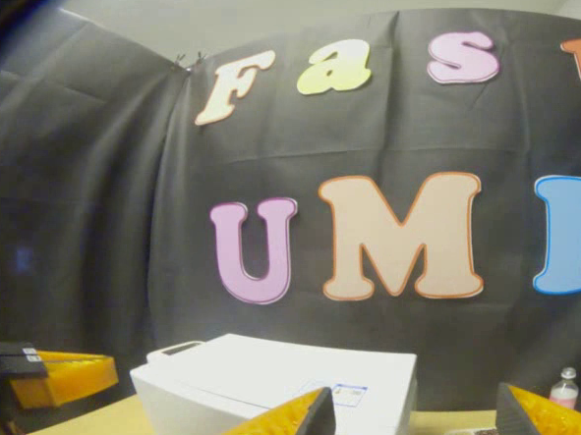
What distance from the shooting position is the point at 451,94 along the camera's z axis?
0.62m

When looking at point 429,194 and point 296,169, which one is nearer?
point 429,194

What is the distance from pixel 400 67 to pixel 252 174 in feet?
1.62

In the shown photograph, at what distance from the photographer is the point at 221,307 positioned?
2.793 ft

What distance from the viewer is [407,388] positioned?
0.34 meters

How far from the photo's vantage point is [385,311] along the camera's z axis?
0.63m

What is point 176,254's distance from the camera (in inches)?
36.99

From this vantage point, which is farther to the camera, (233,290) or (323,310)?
(233,290)

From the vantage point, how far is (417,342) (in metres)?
0.59

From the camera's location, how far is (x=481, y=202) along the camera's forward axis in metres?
0.56

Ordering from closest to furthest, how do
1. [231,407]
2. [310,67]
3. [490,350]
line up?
[231,407], [490,350], [310,67]

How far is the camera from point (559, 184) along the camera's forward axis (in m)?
0.48

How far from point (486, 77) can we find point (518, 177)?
1.025 ft

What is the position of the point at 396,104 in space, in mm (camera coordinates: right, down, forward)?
(228, -316, 681)

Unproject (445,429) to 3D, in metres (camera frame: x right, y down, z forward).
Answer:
(0.286, 0.517, 0.460)

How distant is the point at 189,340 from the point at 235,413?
672mm

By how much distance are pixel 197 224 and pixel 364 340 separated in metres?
0.60
